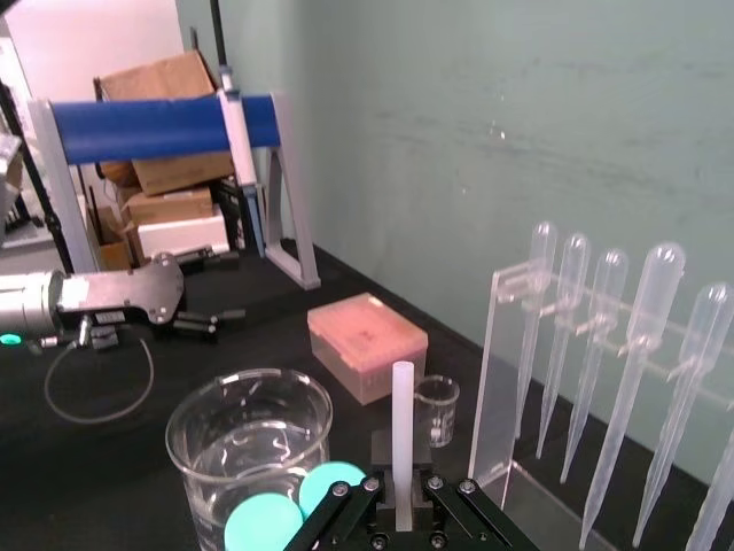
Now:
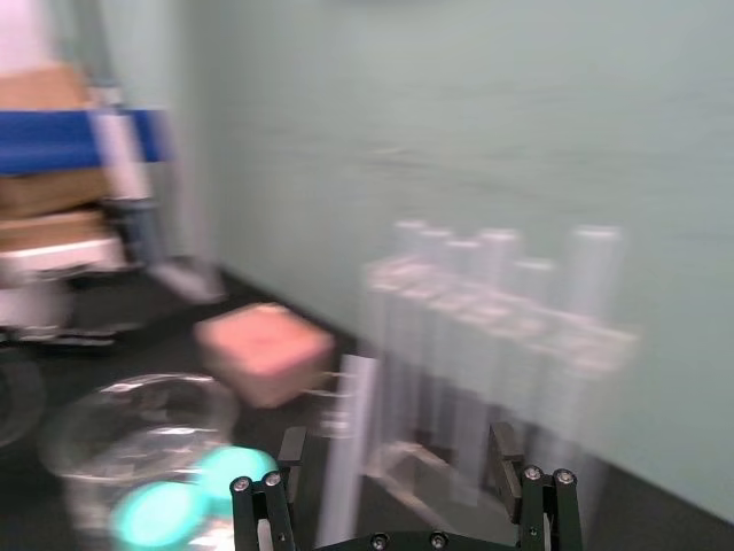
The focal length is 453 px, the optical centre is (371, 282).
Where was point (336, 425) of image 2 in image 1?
[428, 432]
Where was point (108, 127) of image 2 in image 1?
[228, 114]
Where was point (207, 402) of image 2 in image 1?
[307, 401]
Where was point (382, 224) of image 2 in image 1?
[488, 215]
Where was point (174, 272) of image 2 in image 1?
[280, 256]
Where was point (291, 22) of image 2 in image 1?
[405, 2]
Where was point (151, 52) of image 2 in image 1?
[267, 39]
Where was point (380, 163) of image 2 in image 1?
[490, 150]
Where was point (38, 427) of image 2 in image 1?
[157, 397]
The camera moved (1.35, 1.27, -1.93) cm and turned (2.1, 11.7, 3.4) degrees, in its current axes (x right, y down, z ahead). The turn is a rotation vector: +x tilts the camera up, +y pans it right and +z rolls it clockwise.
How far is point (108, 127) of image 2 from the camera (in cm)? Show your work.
In image 1: (228, 114)
Lens distortion: small
Corrected for the turn = (228, 114) rotated by (-2.1, -11.7, -3.4) degrees = (110, 130)
Shift in y = 130 - 127 = 3 px, too small to triangulate
Depth ≈ 54.7 cm
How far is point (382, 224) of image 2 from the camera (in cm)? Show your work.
In image 1: (488, 215)
Lens distortion: small
Corrected for the turn = (488, 215) rotated by (-2.1, -11.7, -3.4) degrees = (389, 230)
Shift in x = 389 - 382 = 7 px, too small to triangulate
Depth ≈ 88.5 cm
